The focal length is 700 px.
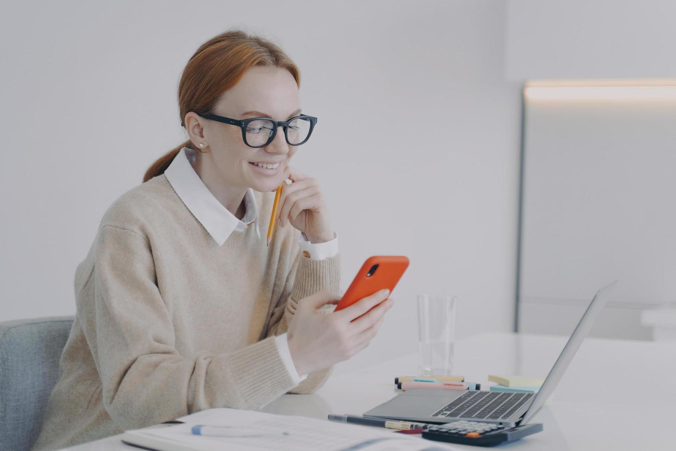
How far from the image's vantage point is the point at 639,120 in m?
3.66

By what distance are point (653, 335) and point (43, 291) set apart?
2781mm

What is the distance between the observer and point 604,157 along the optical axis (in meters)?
3.71

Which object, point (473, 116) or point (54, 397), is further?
point (473, 116)

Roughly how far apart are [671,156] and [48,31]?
2.97 metres

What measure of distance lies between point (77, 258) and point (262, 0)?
1425 mm

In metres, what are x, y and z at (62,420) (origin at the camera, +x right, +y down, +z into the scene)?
(-0.51, 0.36, 1.31)

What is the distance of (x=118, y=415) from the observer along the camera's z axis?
109 centimetres

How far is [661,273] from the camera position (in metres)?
3.62

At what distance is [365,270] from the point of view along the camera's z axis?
3.43 ft

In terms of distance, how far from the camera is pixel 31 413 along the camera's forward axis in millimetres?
1319

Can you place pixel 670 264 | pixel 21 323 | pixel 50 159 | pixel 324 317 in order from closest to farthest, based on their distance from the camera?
pixel 324 317
pixel 21 323
pixel 50 159
pixel 670 264

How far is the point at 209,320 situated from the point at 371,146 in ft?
7.96

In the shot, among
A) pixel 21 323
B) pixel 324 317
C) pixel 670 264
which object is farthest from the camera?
pixel 670 264

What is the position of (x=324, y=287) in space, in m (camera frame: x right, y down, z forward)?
(-0.03, 0.13, 1.46)

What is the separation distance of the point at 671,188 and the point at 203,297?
2980mm

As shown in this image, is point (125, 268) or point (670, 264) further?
point (670, 264)

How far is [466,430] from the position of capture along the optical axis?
92 cm

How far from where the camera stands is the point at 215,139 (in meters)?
1.37

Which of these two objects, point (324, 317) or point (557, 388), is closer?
point (324, 317)

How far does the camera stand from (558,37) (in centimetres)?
341

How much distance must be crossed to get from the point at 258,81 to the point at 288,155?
16 cm

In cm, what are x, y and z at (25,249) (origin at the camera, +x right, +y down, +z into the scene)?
(-94, 7, 212)
